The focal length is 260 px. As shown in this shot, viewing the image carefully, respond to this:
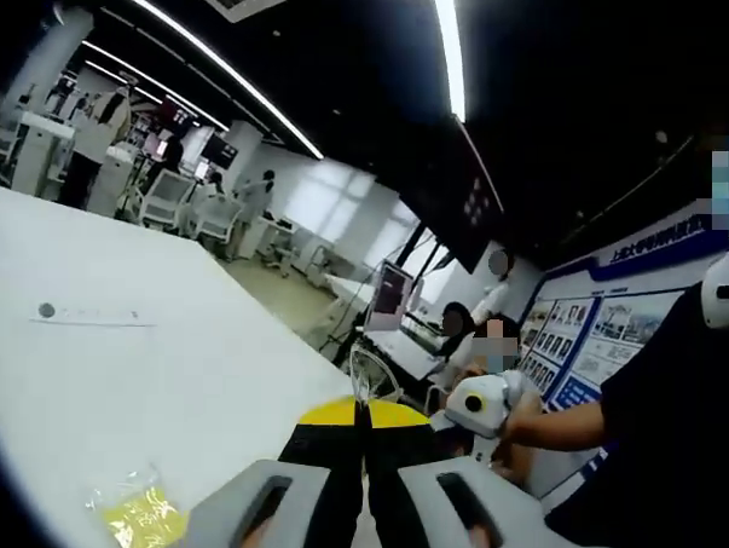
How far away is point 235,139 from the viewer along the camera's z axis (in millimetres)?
5165

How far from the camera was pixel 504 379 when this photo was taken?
25.2cm

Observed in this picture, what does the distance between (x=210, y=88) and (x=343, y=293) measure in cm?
551.5

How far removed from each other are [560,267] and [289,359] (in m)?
3.99

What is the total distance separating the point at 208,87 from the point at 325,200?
391.9cm

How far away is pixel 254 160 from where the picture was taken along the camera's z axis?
5.74 m

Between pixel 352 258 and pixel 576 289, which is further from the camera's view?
pixel 352 258

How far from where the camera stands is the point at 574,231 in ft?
8.37

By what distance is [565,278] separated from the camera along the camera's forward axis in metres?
2.73

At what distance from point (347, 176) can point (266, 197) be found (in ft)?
7.43

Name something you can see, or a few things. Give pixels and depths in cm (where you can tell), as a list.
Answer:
- white desk [152, 363]: 30.0 cm
- clear plastic bag [371, 375]

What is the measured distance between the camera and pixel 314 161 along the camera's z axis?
5401 millimetres

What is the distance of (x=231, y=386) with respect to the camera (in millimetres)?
393

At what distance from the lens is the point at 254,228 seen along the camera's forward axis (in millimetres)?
3858

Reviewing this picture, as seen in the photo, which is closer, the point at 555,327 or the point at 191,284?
the point at 191,284

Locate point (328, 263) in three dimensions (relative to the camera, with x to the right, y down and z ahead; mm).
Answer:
(-697, -210, 4897)

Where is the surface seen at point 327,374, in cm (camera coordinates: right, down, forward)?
(-10.0, 26.9, 64.6)
